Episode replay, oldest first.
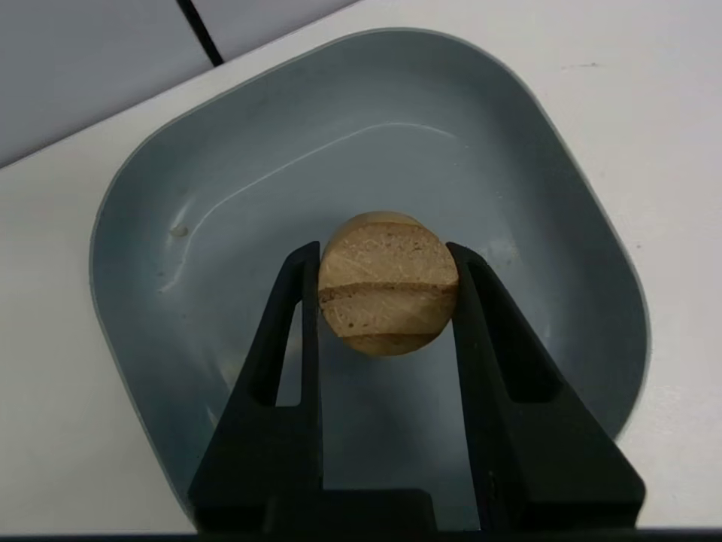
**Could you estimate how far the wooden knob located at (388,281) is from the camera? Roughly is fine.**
Around 11 cm.

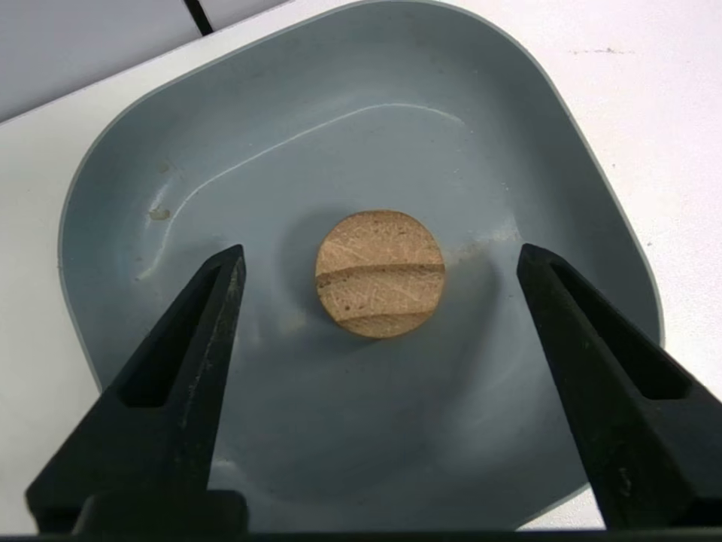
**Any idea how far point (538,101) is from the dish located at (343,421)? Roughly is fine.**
Around 11 cm.

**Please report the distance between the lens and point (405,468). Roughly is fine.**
Around 14 cm.

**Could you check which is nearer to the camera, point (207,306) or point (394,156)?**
Point (207,306).

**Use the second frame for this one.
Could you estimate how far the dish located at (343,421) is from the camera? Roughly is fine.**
Around 14 cm.

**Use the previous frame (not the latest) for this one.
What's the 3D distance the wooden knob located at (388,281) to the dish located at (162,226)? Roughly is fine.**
Around 8 cm.

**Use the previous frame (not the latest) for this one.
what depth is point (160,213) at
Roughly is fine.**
Around 15 cm.

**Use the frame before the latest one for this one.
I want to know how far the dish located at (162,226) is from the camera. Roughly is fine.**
Around 15 cm.

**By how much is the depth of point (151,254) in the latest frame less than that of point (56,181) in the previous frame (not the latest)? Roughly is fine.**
3 cm.

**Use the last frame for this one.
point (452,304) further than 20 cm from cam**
No.

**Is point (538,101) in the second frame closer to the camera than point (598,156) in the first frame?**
Yes.

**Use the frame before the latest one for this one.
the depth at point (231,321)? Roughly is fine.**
Around 15 cm.

